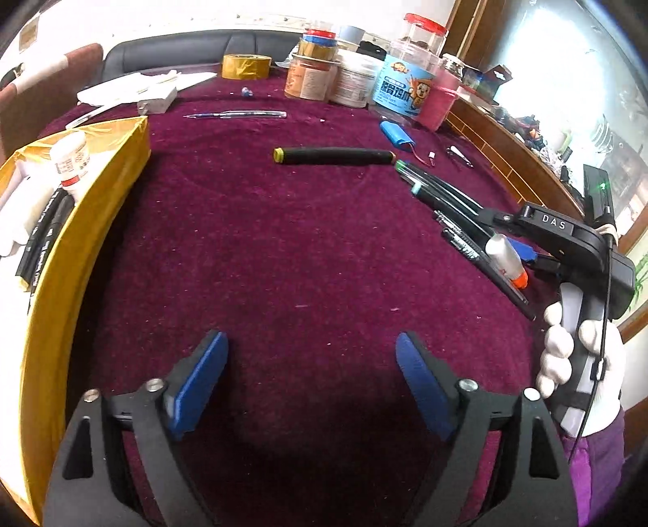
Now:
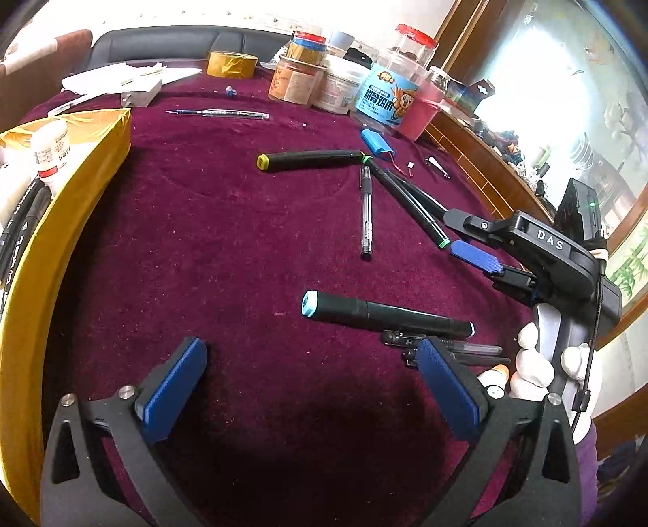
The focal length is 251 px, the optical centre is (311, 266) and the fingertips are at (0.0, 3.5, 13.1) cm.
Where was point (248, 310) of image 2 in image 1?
[269, 304]
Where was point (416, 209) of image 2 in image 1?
[439, 200]
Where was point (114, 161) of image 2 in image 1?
[134, 167]
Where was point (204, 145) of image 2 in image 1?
[223, 147]
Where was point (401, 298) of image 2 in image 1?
[425, 288]
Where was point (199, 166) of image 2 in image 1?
[219, 166]
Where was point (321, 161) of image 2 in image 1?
[340, 155]
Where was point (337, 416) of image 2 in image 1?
[355, 409]
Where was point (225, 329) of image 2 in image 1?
[246, 324]
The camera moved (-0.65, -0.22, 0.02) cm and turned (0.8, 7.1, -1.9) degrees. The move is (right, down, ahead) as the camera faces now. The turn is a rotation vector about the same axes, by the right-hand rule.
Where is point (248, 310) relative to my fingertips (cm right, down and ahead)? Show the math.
In image 1: (269, 304)
Lens distortion: small
Without the rotation = (269, 304) rotated by (-0.8, -7.1, 1.9) degrees = (235, 307)
Shift in x = 235 - 248 = -13 px
Pixels from centre = 235 - 311 = -76 px
Depth = (focal length * move right - pixels from centre * move ahead) / shift = (251 * (-0.65) - (-76) * 0.02) / (-13) = (-163.15 - (-1.52)) / (-13) = -161.63 / (-13) = 12.4 cm
Right of the camera = (x - centre x) * depth / focal length = (248 - 311) * 12.4 / 251 = -3.1 cm
Down from the camera = (y - centre y) * depth / focal length = (310 - 266) * 12.4 / 251 = 2.2 cm
Offset = (right, down, depth) - fingertips = (-3.1, 2.2, 12.4) - (0.0, 3.5, 13.1) = (-3.1, -1.3, -0.7) cm
Would the fingertips close on that exact spot? maybe
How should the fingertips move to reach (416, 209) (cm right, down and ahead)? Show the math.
In image 1: (439, 200)
Lens distortion: too large to triangulate
Estimated depth: about 25.0 cm
Right of the camera: about 11.5 cm
Down from the camera: about -6.2 cm
Offset = (right, down, depth) - fingertips = (11.5, -6.2, 25.0) - (0.0, 3.5, 13.1) = (11.5, -9.7, 11.9) cm
Would the fingertips close on that exact spot? no
